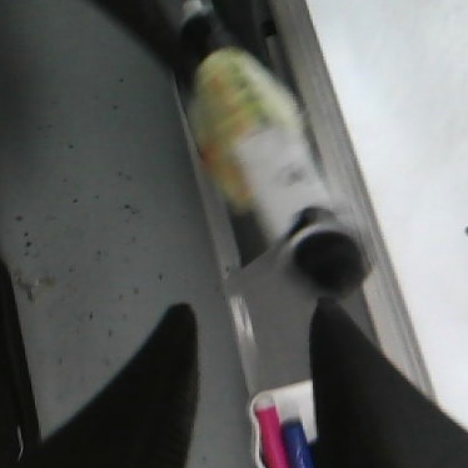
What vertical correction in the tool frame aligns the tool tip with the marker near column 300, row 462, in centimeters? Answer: 24.0 down
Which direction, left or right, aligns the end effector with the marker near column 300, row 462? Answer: right
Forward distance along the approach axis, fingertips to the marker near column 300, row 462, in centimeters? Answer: 21.1
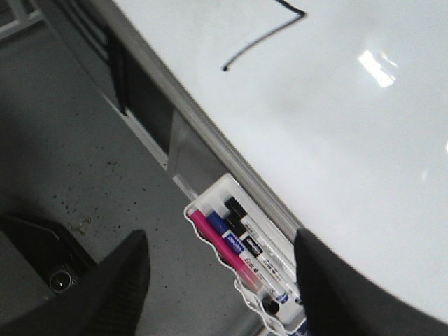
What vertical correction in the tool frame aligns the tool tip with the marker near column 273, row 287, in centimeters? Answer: 22.3 down
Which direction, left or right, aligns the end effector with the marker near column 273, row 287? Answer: right
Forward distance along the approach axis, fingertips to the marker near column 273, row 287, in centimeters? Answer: 24.2
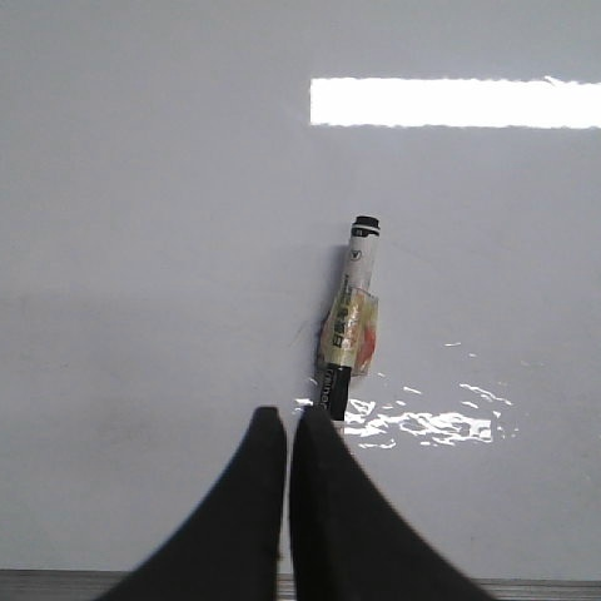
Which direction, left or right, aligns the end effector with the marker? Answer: right
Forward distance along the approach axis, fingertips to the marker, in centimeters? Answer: 18.8
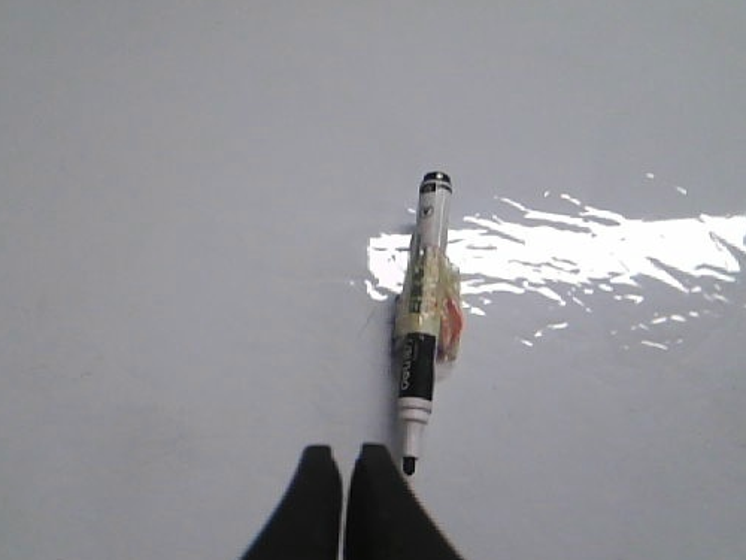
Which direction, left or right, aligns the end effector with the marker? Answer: right
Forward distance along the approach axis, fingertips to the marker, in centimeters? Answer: 18.8
